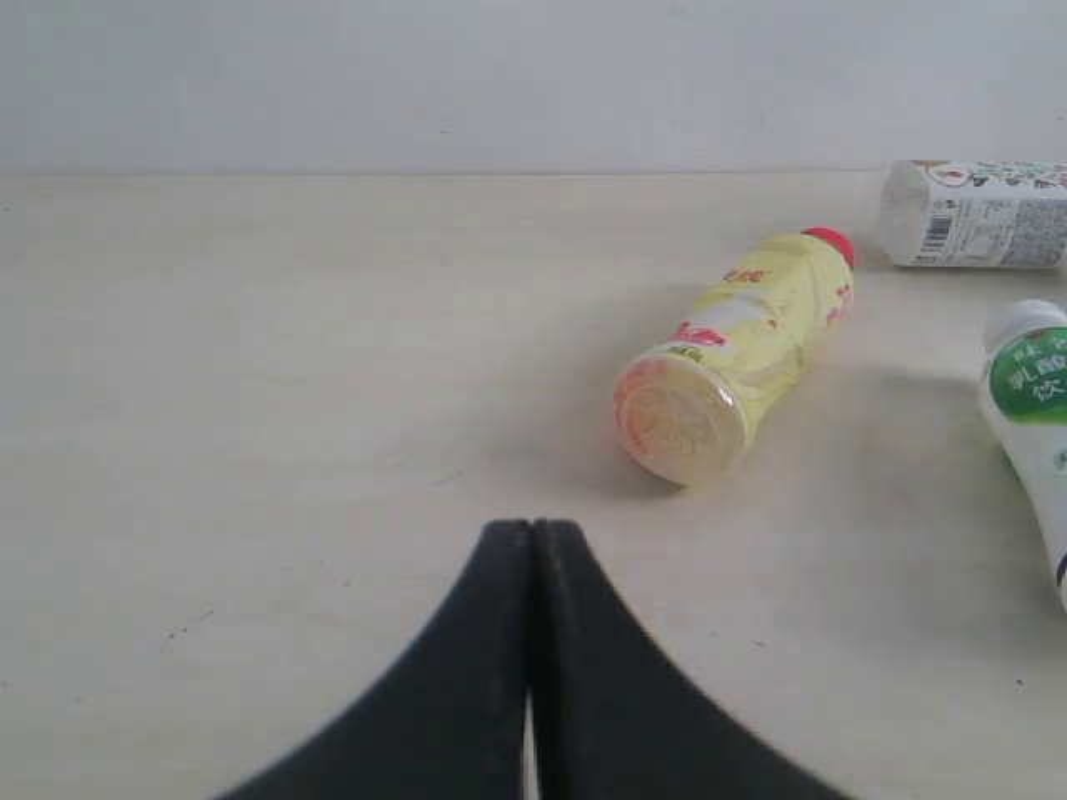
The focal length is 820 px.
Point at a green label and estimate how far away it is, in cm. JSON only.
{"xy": [1027, 375], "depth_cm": 34.5}
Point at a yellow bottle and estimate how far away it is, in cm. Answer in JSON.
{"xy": [694, 395], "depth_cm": 32.5}
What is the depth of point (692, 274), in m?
0.539
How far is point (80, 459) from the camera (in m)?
0.380
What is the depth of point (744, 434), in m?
0.326
